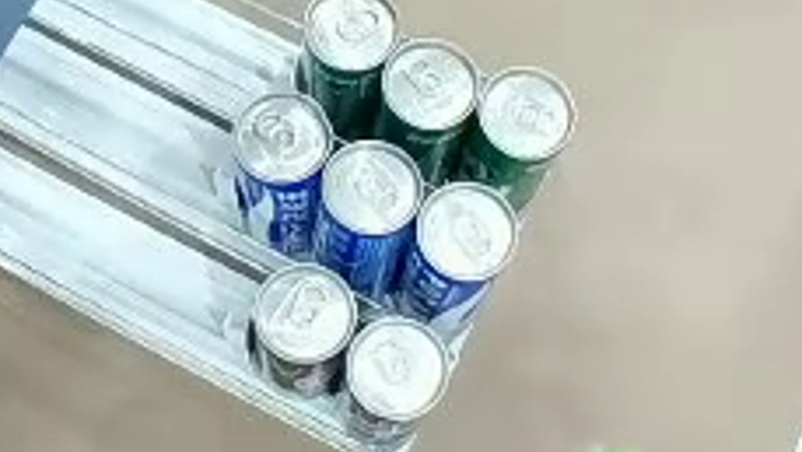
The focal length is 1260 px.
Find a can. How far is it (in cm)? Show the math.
Location: (302, 313)
Edge pixels: (255, 314), (345, 342)
Span in pixels = sqrt((345 - 255)^2 + (342 - 314)^2) = 94 px
True span: about 4.8 cm
Depth = focal length * true span / span in pixels = 1260 * 4.8 / 94 = 64.3 cm
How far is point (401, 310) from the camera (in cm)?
72.5
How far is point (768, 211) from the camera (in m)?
0.77
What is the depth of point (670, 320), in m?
0.74
